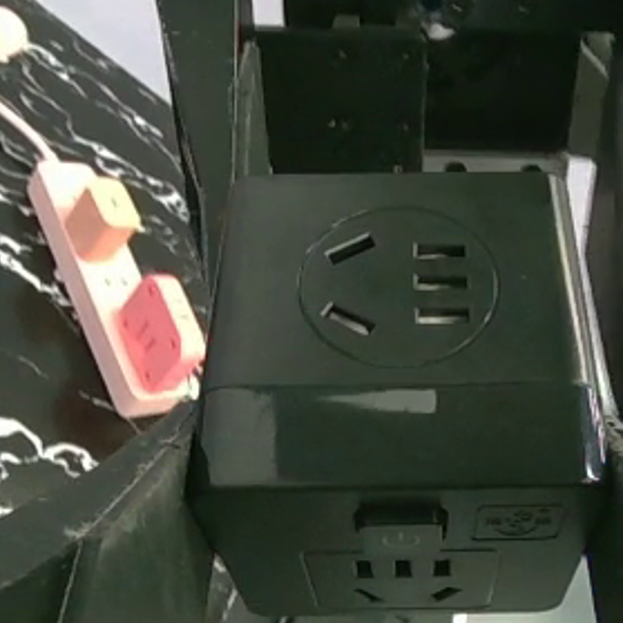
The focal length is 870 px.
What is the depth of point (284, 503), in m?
0.119
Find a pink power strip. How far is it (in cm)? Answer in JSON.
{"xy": [137, 318], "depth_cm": 56.0}
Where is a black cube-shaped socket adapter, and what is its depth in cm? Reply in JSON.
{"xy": [400, 452], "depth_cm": 11.8}
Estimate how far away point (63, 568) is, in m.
0.079
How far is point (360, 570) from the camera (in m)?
0.141
